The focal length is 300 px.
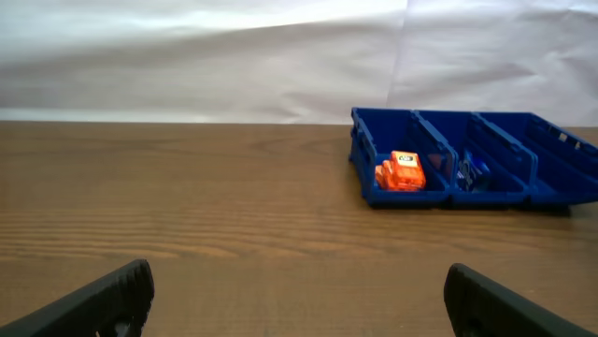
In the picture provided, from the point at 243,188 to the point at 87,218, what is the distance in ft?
0.634

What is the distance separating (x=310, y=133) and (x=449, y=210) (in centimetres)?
28.5

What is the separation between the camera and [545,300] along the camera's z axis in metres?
0.287

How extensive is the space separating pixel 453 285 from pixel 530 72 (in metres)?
0.676

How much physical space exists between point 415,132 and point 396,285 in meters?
0.245

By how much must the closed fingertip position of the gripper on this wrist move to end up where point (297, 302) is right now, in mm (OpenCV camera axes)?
(5, 87, 181)

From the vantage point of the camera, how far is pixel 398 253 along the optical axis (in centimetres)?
33.2

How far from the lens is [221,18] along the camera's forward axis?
51.5cm

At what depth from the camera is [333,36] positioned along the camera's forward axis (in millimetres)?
531

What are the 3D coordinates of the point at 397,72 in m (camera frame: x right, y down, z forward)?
(0.197, -0.181, 0.565)

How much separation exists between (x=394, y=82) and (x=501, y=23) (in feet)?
0.659

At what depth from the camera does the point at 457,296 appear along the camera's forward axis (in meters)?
0.085

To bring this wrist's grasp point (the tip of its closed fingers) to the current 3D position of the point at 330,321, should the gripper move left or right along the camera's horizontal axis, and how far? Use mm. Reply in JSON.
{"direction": "right", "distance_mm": 33}

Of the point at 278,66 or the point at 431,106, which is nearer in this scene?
the point at 278,66

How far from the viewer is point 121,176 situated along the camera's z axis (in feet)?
1.457

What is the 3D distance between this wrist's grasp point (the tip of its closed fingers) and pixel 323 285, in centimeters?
21.5

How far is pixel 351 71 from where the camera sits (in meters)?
0.564

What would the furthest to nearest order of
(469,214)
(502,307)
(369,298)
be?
1. (469,214)
2. (369,298)
3. (502,307)

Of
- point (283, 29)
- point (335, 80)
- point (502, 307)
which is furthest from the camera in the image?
point (335, 80)

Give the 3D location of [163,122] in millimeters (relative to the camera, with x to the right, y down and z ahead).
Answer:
(-260, -95, 611)

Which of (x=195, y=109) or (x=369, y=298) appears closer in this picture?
(x=369, y=298)

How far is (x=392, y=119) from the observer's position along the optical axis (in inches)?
19.20

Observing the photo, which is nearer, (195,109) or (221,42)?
(221,42)

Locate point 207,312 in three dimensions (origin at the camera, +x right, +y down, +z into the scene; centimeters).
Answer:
(-7.5, 12.6, 26.7)

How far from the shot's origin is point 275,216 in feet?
1.242

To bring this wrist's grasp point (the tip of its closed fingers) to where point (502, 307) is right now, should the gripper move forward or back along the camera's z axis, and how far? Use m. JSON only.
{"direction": "back", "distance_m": 0.028}

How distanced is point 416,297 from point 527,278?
0.125m
